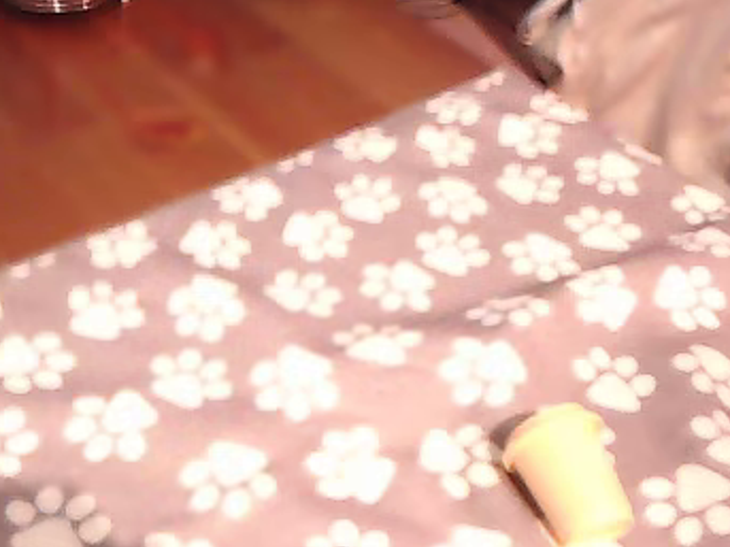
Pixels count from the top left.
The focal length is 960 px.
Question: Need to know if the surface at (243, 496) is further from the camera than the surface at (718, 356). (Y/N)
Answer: N

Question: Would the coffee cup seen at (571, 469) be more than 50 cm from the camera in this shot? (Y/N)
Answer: N

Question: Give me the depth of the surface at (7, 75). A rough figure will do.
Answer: The depth of the surface at (7, 75) is 52 cm.

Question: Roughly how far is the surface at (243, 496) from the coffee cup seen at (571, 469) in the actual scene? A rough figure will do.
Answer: distance from the surface at (243, 496) to the coffee cup seen at (571, 469) is roughly 11 cm

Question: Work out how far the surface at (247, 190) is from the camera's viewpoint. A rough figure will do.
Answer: The estimated depth of the surface at (247, 190) from the camera is 46 cm.

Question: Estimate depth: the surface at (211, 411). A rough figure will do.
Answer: The surface at (211, 411) lies at roughly 35 cm from the camera.

